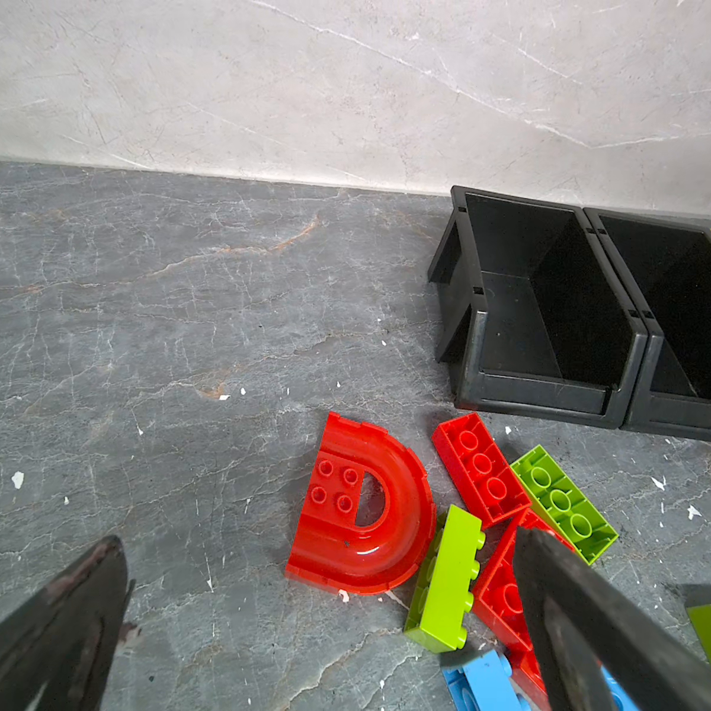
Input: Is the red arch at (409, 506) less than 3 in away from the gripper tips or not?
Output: No.
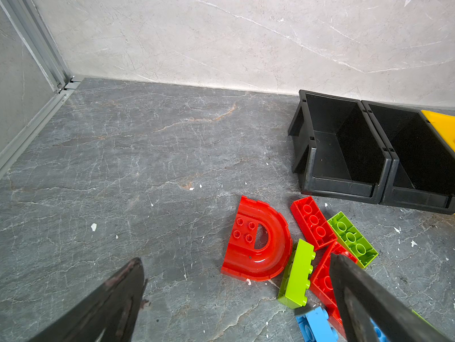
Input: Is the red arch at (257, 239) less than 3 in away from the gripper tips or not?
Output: No.
